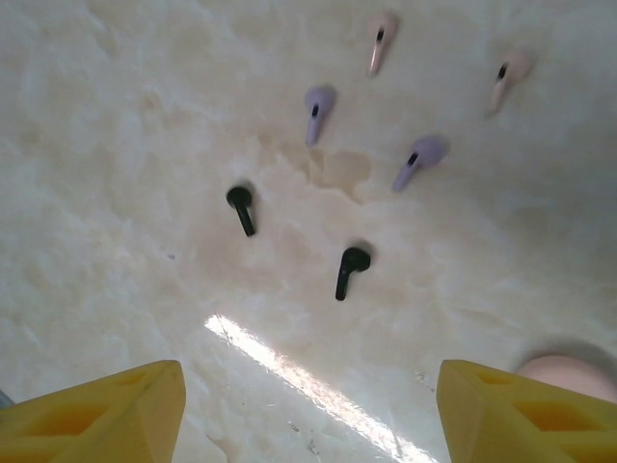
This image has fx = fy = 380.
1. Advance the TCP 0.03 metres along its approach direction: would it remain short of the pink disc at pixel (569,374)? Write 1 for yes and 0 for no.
1
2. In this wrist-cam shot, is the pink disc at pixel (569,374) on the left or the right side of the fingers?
Confirmed: right.
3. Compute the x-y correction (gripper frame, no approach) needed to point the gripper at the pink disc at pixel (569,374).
The gripper should go 0.121 metres to the right and 0.062 metres down.
